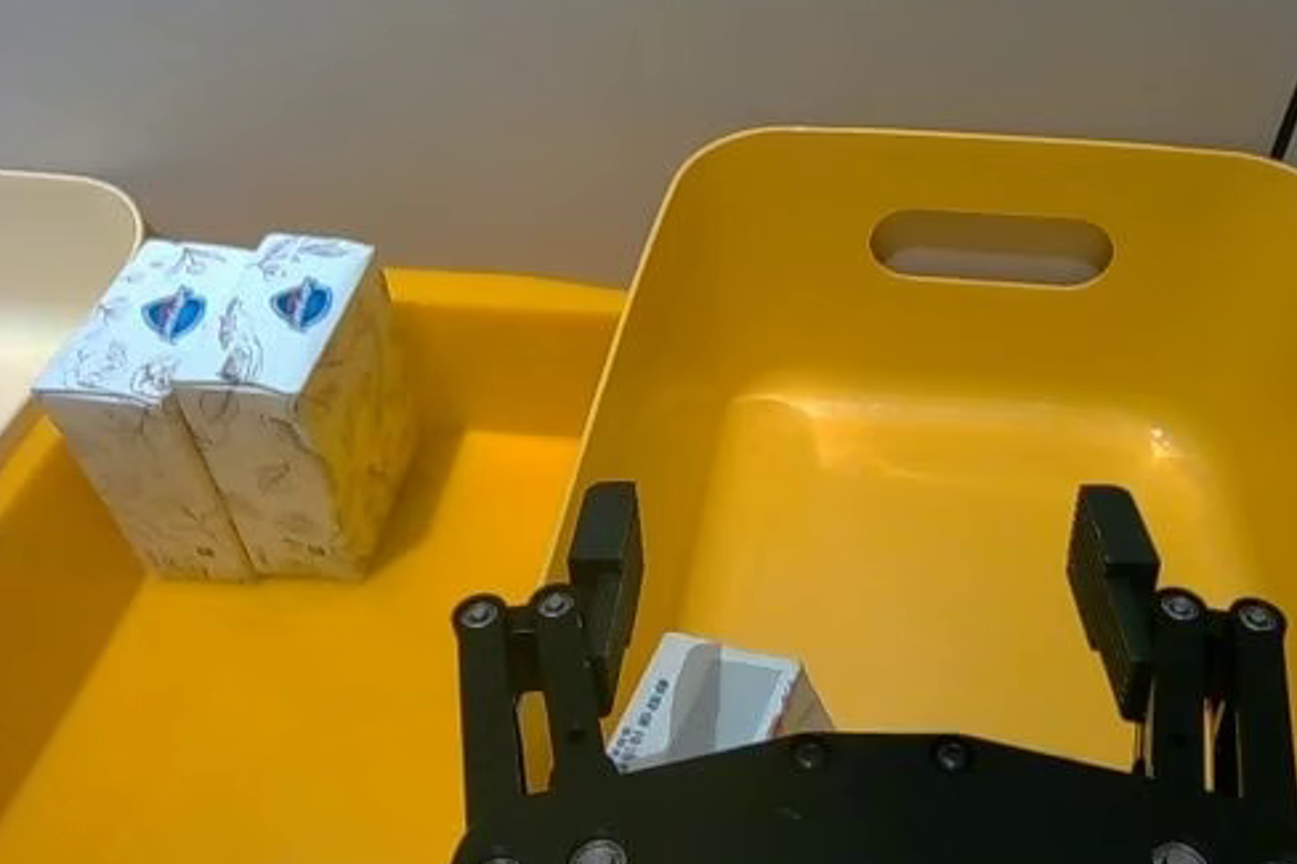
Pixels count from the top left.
object length the beige-patterned carton @ (296, 394) = 109 millimeters.
spatial distance the beige-patterned carton @ (296, 394) to the small yellow bin @ (857, 439) = 194 millimeters.
the small yellow bin @ (857, 439) depth = 390 millimeters.
the beige-patterned carton @ (296, 394) depth estimate = 276 millimeters.
